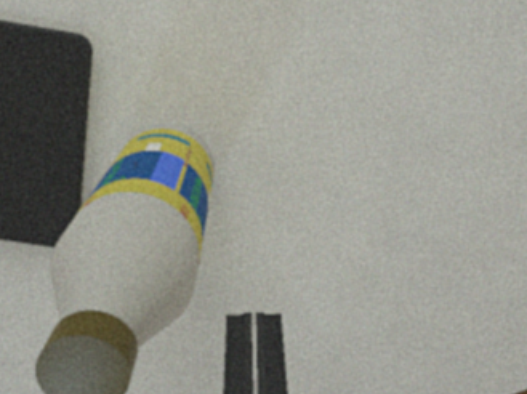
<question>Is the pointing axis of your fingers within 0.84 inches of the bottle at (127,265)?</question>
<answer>no</answer>
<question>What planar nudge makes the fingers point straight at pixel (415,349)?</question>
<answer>right: 4.8 inches, down: 7.8 inches</answer>
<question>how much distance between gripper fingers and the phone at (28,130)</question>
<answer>9.5 inches</answer>
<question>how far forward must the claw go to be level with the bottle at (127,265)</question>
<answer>2.0 inches</answer>
